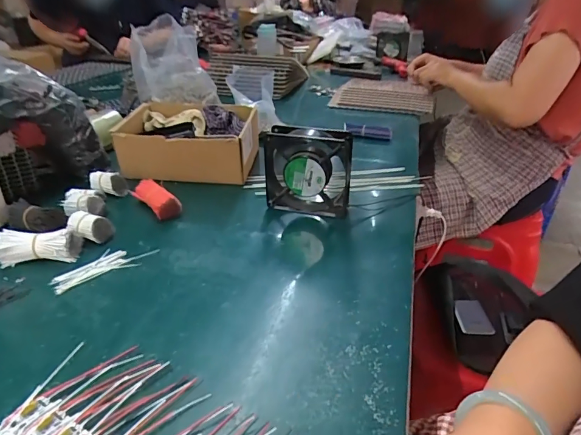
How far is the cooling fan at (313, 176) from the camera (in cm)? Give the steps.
Edges: (308, 127), (308, 214)
Physical span ≈ 12.6 cm
Span in pixels = 214 - 127 = 87 px
Focal length ≈ 420 px
Distance from the camera = focal length · physical span / span in pixels = 420 · 12.6 / 87 = 60.8 cm
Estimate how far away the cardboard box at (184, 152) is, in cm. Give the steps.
Edges: (112, 140), (258, 145)
Physical span ≈ 25.7 cm
Span in pixels = √((258 - 112)² + (145 - 140)²) = 146 px
Distance from the camera = focal length · physical span / span in pixels = 420 · 25.7 / 146 = 73.9 cm
